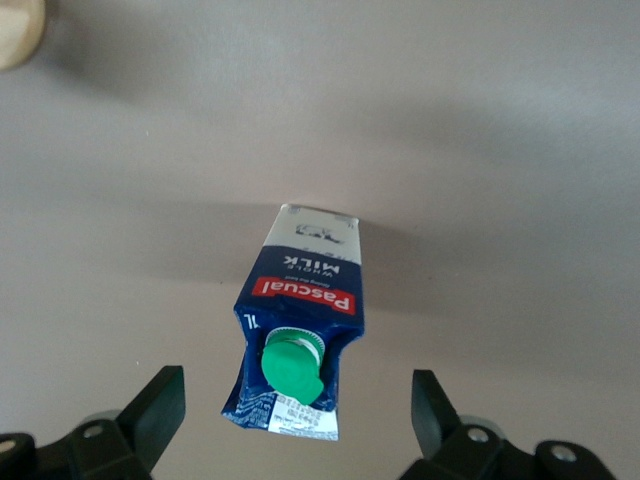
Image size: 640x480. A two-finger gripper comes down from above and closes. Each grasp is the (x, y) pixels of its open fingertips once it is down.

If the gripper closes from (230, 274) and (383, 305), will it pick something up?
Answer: No

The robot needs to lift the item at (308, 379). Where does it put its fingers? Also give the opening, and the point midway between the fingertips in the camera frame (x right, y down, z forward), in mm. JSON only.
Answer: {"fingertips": [[223, 346], [360, 364]], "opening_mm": 79, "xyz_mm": [-18, 64, 223]}

